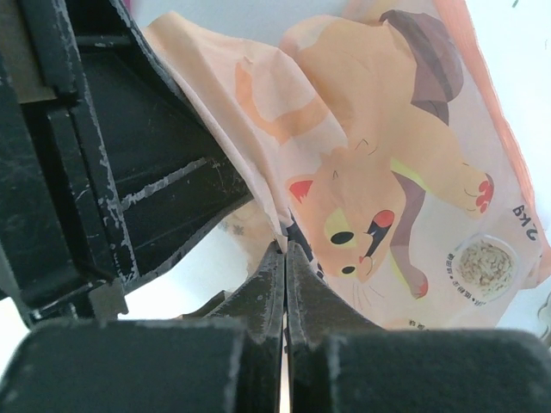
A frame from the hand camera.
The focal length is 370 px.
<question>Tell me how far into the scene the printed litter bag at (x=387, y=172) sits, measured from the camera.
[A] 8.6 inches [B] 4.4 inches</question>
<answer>A</answer>
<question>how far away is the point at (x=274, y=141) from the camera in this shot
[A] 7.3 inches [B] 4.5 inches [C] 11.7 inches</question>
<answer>A</answer>
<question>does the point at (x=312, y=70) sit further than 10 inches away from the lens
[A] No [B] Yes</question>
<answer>A</answer>
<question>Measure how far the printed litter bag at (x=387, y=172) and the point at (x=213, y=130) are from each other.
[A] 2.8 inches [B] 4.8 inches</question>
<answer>B</answer>
